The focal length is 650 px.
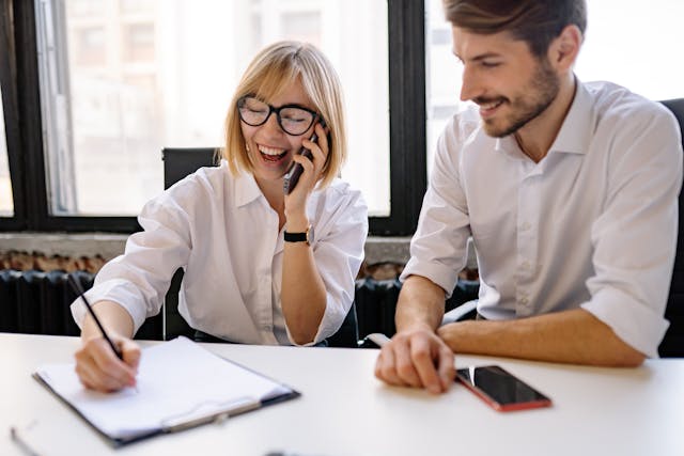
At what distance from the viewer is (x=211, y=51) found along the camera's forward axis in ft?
8.04

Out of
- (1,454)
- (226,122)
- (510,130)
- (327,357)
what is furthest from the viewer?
(226,122)

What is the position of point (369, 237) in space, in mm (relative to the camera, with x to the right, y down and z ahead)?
(98, 35, 2348)

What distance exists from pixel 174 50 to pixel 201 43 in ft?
0.36

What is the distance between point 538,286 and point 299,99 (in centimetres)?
70

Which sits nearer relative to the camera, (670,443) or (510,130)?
(670,443)

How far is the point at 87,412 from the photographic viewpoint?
2.86 feet

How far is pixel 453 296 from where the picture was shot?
7.05ft

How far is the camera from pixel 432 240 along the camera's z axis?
4.83 ft

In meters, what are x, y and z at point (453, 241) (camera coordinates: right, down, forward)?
(0.26, 0.03, 1.49)

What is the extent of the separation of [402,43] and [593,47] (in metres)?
0.63

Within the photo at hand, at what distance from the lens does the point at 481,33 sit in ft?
4.07

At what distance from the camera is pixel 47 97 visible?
8.52ft

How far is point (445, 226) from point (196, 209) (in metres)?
0.60

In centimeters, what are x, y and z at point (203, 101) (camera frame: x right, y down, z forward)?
(-53, -48, 248)

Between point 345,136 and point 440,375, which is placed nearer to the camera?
point 440,375

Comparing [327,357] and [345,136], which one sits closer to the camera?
[327,357]

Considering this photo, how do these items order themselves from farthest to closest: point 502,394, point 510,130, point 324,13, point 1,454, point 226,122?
1. point 324,13
2. point 226,122
3. point 510,130
4. point 502,394
5. point 1,454

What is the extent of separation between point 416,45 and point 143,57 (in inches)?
41.4

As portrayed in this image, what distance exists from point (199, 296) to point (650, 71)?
1591 mm

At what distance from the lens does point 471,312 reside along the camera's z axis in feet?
5.41

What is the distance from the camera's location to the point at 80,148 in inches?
103

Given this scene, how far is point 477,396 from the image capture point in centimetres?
92
